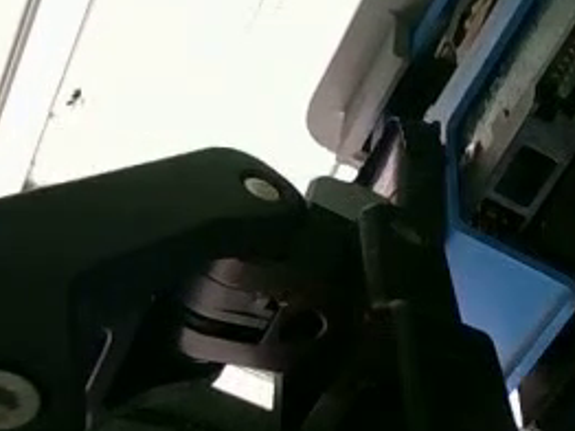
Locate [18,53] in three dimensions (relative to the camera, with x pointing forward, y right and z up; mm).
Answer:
(284, -80, 49)

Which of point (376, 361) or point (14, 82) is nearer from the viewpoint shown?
point (376, 361)

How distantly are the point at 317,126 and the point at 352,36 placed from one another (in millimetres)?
30

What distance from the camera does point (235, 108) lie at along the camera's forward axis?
0.929 feet

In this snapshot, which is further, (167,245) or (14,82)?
(14,82)

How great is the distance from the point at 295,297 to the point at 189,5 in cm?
17.6

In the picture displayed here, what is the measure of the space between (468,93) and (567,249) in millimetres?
37

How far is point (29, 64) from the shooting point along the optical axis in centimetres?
28.5

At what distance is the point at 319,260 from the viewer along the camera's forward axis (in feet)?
0.37

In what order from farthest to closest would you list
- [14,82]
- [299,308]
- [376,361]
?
[14,82], [299,308], [376,361]

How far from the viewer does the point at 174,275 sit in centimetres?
9.5

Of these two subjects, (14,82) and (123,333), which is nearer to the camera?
(123,333)

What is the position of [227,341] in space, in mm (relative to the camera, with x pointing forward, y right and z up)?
(109, -7, -16)

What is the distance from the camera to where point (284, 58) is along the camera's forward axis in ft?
0.90

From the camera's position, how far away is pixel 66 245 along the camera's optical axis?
87 mm

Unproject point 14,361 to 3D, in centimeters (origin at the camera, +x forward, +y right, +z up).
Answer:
(7.2, -2.1, -1.2)

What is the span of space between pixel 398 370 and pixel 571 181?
0.04m

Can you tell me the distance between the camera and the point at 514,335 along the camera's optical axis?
4.77 inches

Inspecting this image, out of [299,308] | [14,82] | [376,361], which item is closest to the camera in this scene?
[376,361]

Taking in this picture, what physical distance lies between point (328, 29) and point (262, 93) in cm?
2.9

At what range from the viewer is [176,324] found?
4.14 inches

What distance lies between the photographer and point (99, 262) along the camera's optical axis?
8.7 centimetres
